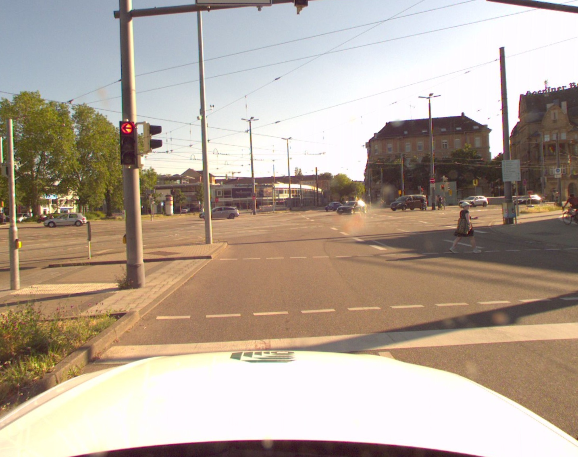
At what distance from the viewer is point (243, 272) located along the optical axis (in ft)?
30.0

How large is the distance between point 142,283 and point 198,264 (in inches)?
110

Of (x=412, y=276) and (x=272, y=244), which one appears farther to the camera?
(x=272, y=244)

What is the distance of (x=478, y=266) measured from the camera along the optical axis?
9727 millimetres

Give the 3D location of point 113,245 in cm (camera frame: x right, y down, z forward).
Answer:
(-785, 72, 1688)

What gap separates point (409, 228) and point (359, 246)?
9.60 metres

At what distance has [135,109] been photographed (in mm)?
7282

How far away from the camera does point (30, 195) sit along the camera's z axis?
5817 cm

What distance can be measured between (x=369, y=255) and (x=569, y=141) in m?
91.0

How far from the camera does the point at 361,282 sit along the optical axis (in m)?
7.90

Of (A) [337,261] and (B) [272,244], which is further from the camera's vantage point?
(B) [272,244]

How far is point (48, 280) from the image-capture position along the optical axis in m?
8.55

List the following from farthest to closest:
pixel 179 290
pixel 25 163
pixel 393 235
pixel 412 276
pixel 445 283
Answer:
pixel 25 163
pixel 393 235
pixel 412 276
pixel 445 283
pixel 179 290

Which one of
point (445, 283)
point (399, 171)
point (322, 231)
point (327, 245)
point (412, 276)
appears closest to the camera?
point (445, 283)

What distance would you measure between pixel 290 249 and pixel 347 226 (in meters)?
10.7

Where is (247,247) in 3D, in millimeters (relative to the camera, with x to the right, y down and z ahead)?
(-1574, 679, 14484)

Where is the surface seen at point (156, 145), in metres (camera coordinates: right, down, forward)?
(-2.59, -1.60, 7.34)

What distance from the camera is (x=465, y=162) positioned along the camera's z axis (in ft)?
269

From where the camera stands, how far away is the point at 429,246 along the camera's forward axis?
14.3m

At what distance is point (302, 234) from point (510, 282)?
12.7 meters

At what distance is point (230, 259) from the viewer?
11346 millimetres

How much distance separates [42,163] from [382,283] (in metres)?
66.1

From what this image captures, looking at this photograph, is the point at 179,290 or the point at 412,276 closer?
the point at 179,290
